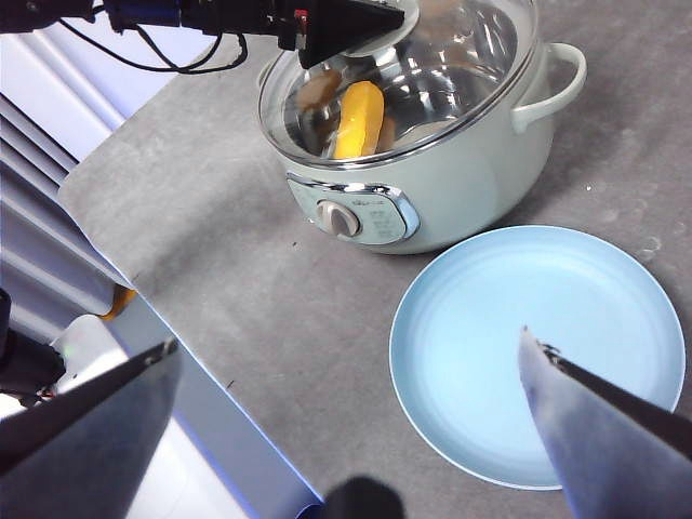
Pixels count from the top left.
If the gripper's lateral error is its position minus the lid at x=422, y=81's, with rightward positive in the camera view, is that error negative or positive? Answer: negative
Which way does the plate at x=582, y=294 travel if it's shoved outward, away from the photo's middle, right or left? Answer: right
